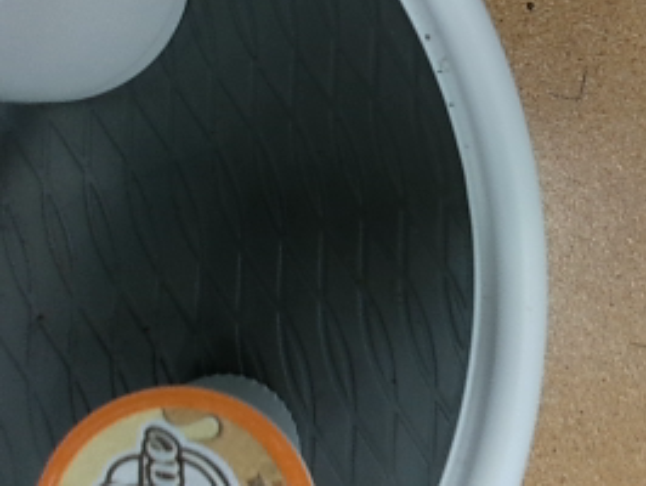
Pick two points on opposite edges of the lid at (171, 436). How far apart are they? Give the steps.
Actual size ≈ 3.7 cm
Opposite edges: (66, 436), (282, 436)
Apparent size = 282 − 66 = 216 px
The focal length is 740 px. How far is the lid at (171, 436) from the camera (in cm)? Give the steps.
Distance = focal length × actual size ÷ apparent size = 740 × 3.7 ÷ 216 = 12.7 cm
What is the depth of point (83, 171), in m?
0.174
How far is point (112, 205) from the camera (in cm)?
17.4
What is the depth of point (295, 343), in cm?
17.7
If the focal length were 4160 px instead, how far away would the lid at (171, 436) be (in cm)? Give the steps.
Distance = focal length × actual size ÷ apparent size = 4160 × 3.7 ÷ 216 = 71.3 cm
